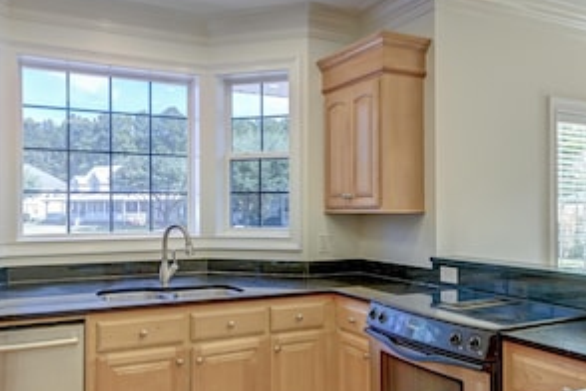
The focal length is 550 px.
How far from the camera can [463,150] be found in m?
3.28

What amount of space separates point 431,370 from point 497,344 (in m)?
0.35

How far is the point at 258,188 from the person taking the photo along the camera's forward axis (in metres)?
3.83

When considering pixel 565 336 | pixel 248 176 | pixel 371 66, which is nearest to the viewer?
pixel 565 336

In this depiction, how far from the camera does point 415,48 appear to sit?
3197 millimetres

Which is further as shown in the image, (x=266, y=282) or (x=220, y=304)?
(x=266, y=282)

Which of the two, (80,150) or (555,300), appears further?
(80,150)

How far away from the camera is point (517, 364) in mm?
2009

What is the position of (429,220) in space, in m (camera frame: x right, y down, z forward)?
(0.81, 0.15, 3.22)

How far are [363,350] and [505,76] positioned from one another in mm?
1902

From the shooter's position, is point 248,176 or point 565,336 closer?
point 565,336

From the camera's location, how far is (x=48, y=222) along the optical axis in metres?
3.41

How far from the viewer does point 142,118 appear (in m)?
3.71

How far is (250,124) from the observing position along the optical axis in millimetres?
3851

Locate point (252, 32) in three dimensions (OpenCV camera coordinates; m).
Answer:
(-0.27, -1.09, 3.72)

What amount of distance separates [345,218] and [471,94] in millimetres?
1141

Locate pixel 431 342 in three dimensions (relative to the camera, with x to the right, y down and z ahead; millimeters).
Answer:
(584, 617, 2288)

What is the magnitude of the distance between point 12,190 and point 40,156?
0.28 metres

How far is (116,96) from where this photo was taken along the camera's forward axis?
364 cm

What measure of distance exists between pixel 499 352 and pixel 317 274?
170cm

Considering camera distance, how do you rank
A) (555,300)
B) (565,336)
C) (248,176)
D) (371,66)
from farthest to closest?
(248,176), (371,66), (555,300), (565,336)

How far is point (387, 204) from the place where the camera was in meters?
3.18

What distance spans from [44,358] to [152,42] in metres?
2.10
